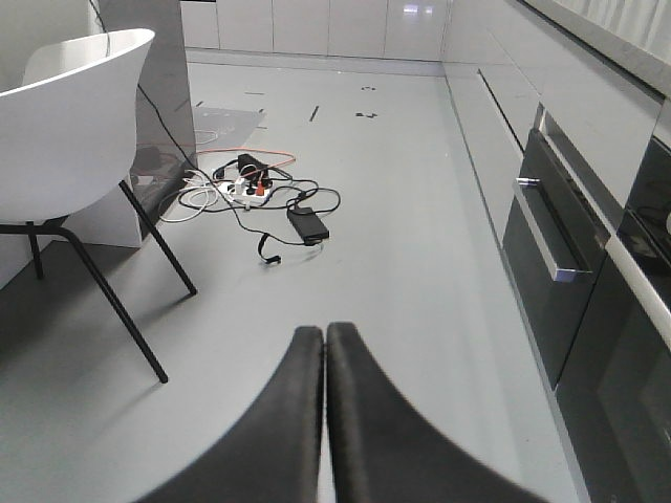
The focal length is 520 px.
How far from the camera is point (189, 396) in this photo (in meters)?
1.260

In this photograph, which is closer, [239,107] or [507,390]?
[507,390]

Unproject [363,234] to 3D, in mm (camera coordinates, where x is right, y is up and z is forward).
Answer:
(150, -22, 1932)

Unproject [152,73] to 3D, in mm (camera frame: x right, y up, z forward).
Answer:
(-589, 535, 1804)

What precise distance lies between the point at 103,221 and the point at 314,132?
1.351 meters

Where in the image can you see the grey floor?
[398,211]

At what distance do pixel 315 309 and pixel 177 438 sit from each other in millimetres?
537

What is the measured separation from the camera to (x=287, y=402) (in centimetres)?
8.3

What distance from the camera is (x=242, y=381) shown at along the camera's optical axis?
130.3 centimetres

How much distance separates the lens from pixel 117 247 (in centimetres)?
181.2

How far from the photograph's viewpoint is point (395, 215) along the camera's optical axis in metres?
2.059

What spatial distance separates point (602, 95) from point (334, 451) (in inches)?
43.07

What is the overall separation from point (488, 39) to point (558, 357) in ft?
4.908

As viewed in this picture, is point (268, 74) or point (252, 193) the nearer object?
point (252, 193)

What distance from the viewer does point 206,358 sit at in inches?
53.85

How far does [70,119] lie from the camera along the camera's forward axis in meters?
0.941

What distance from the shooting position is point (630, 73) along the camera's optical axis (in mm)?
888

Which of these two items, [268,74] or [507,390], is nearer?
[507,390]
